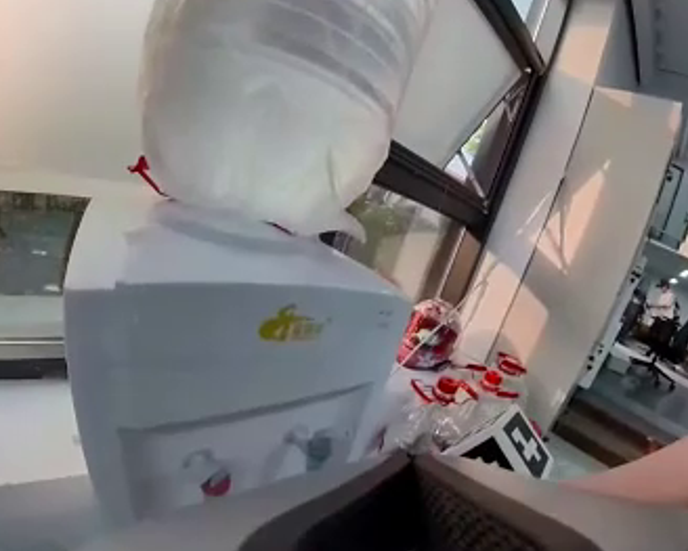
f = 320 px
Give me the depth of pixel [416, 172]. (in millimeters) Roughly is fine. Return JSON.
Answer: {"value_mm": 1035}
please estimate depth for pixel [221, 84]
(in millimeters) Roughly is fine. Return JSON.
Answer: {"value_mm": 204}
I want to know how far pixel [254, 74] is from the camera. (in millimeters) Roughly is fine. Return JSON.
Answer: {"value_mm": 203}
